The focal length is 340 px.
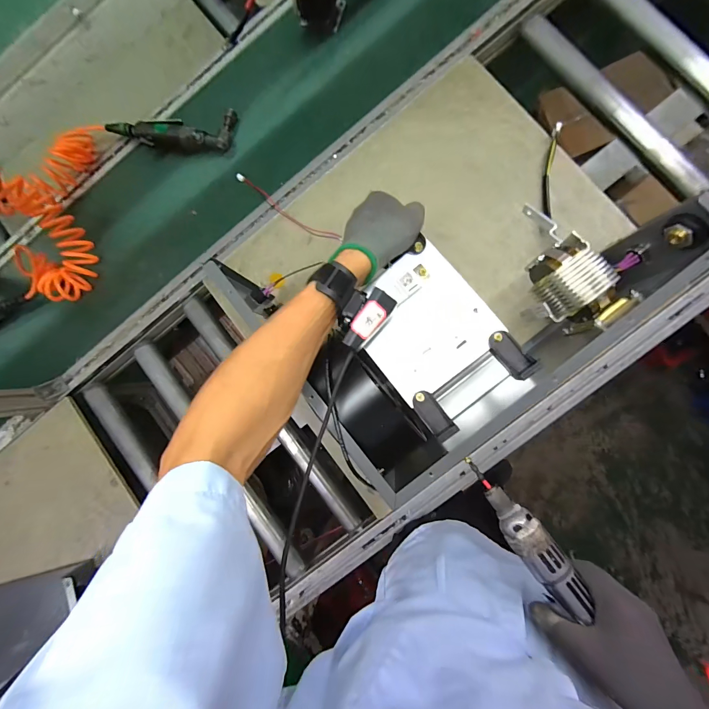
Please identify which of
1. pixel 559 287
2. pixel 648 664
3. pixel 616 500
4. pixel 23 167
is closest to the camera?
pixel 648 664

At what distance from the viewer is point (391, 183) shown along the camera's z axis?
66.8 cm

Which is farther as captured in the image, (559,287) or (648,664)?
(559,287)

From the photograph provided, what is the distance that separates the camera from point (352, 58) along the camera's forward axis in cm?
68.8

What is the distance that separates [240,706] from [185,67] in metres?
1.03

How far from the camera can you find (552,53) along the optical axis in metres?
0.67

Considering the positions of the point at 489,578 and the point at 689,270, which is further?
the point at 489,578

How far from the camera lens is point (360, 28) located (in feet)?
2.24

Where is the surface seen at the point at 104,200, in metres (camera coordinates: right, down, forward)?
(-0.560, -0.344, 0.749)

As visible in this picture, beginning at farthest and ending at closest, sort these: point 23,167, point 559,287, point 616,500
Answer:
1. point 616,500
2. point 23,167
3. point 559,287

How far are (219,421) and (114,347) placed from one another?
0.61 m

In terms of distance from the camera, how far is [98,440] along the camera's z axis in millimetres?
727

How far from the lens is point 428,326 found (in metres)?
0.41

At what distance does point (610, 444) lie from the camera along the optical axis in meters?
1.27

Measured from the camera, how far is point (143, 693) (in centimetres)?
13.8

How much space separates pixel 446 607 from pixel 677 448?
4.670 ft

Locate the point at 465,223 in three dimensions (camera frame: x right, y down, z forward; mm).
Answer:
(212, -251, 641)

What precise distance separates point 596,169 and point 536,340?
1.948ft

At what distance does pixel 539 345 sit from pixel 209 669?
2.060 feet

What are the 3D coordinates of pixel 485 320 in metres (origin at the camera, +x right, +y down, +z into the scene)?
(0.150, -0.039, 0.385)

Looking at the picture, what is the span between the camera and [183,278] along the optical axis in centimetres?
71.2

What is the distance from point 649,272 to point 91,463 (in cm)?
106.1

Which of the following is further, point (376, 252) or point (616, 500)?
point (616, 500)
